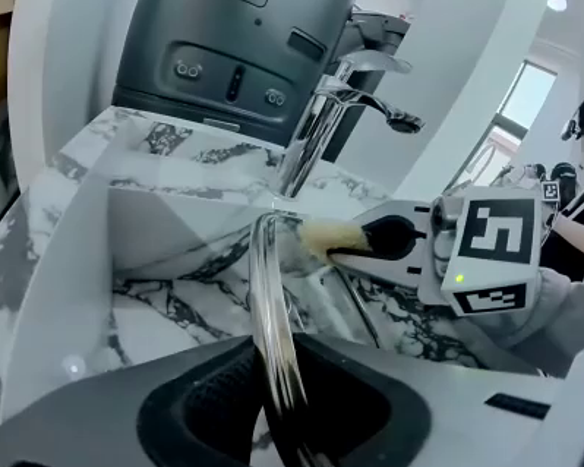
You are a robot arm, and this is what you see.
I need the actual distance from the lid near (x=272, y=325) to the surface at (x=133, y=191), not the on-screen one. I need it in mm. 167 millimeters
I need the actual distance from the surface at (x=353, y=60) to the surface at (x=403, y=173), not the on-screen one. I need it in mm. 356 millimeters
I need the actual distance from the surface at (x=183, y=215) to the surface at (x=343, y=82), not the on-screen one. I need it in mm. 214 millimeters
